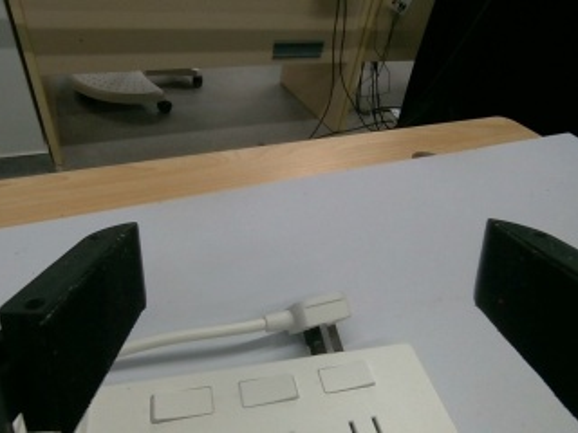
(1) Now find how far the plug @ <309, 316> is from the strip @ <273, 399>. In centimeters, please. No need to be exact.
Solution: 5 cm.
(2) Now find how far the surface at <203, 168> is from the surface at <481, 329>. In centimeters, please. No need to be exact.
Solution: 30 cm.
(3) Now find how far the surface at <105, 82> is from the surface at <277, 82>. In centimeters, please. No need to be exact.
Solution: 89 cm.
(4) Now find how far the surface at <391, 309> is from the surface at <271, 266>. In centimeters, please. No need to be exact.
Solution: 9 cm.
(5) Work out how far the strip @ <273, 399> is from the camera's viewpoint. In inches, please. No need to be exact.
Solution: 8 in.
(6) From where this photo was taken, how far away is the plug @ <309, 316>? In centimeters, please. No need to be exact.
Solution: 24 cm.
